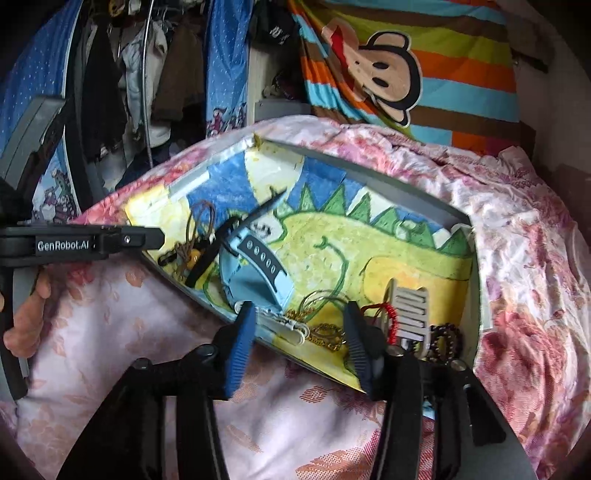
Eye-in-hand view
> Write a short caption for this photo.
Gripper over a tray of jewellery
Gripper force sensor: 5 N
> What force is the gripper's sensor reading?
5 N
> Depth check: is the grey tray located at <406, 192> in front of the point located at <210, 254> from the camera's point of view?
no
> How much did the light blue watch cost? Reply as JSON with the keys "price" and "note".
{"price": null, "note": "The photo can't show what the watch cost."}
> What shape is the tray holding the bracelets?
Rectangular
